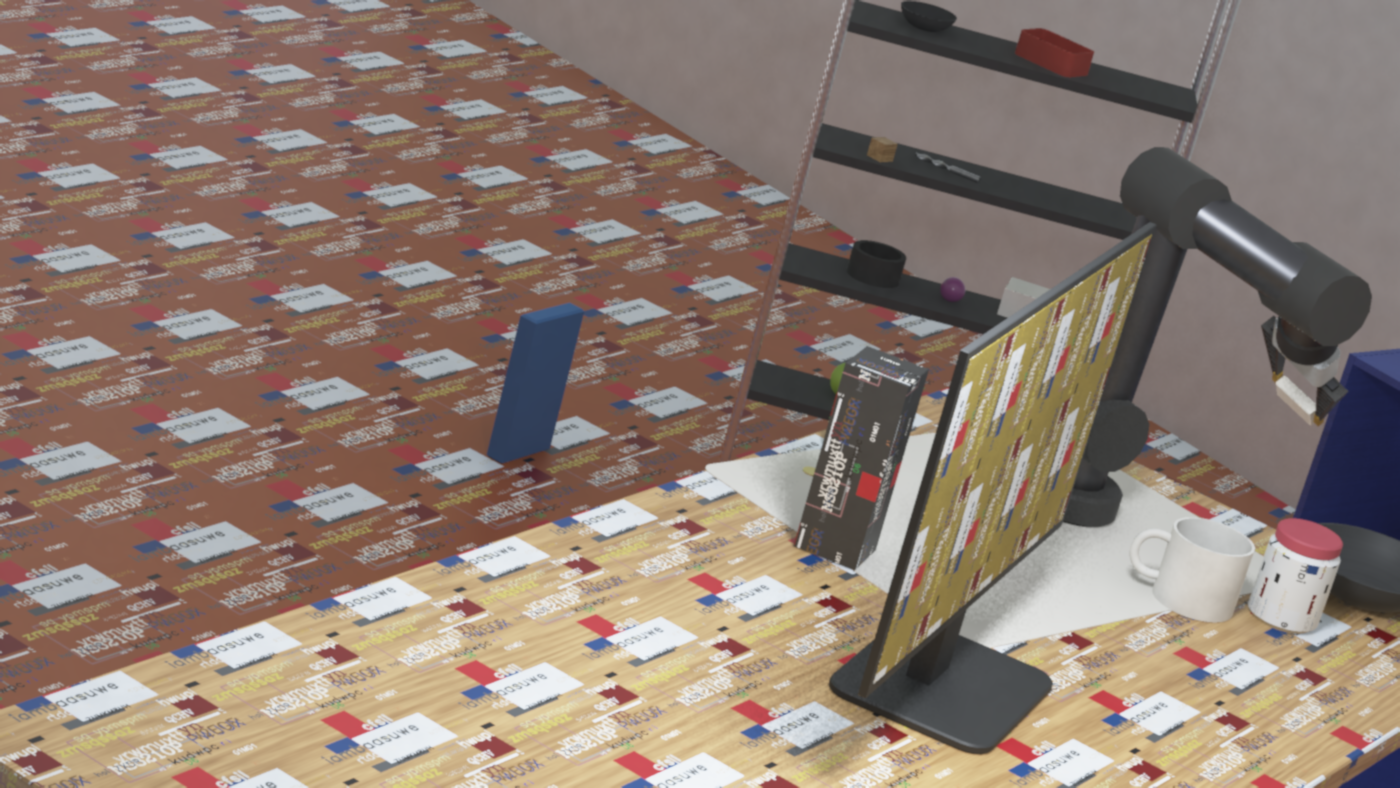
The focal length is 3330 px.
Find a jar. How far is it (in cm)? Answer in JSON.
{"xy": [1296, 576], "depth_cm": 352.5}
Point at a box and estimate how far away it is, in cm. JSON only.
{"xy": [860, 457], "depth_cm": 338.6}
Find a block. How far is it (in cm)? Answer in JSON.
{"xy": [1296, 399], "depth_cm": 382.2}
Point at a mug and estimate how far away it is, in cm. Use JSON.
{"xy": [1198, 568], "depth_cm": 350.4}
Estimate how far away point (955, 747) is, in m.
3.10
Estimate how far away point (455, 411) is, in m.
5.92
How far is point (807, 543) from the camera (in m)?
3.43
